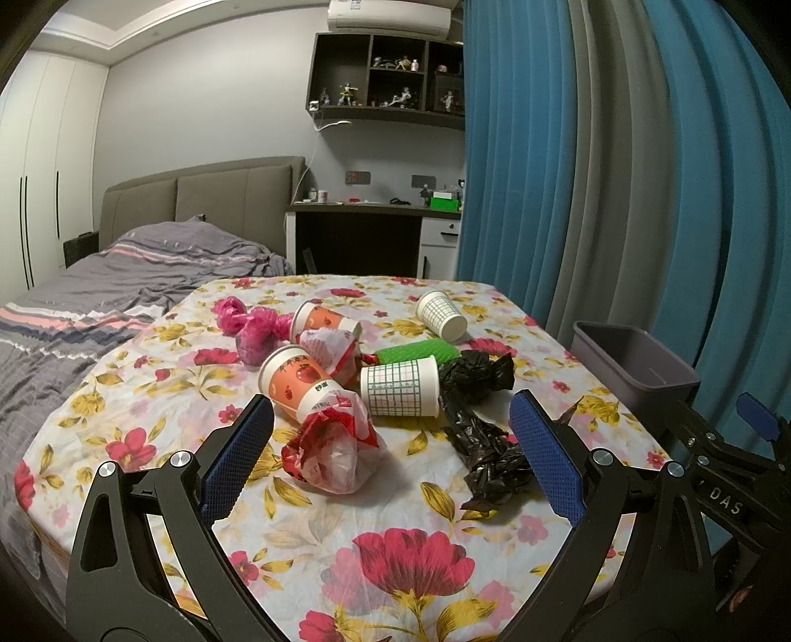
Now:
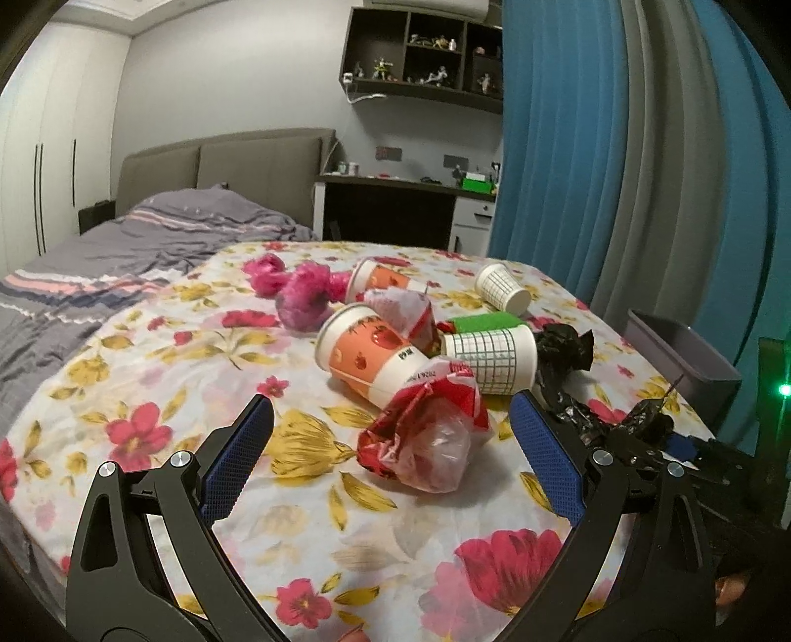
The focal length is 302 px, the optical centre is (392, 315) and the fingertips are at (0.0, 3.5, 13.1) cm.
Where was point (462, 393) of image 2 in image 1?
[347, 419]
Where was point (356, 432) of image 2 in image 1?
[281, 447]
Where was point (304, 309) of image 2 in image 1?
[256, 349]
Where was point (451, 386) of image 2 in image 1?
[339, 414]
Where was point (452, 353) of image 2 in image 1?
[365, 383]
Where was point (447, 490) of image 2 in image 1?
[346, 492]
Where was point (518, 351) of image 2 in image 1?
[422, 380]
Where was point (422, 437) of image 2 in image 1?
[324, 451]
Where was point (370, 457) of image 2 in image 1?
[290, 465]
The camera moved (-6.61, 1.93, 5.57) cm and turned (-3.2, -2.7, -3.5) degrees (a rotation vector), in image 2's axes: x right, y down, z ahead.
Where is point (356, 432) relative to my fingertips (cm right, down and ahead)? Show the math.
Match in image 1: (281, 447)
Lens distortion: too large to triangulate
Depth by eye ≈ 21.1 cm
Right of the camera ≈ -2.7 cm
Down from the camera ≈ 8.8 cm
From the fingertips = (right, down, depth) - fingertips = (-2.7, 8.8, 21.1) - (0.0, 3.5, 13.1) = (-2.7, 5.3, 8.0) cm
Would closing now pinch that exact spot? no
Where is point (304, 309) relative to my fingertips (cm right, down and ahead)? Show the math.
Match in image 1: (256, 349)
Lens distortion: too large to triangulate
Depth by eye ≈ 31.7 cm
Right of the camera ≈ -9.5 cm
Down from the camera ≈ -0.6 cm
From the fingertips = (right, down, depth) - fingertips = (-9.5, -0.6, 31.7) - (0.0, 3.5, 13.1) = (-9.5, -4.1, 18.6) cm
Would closing now pinch that exact spot? no
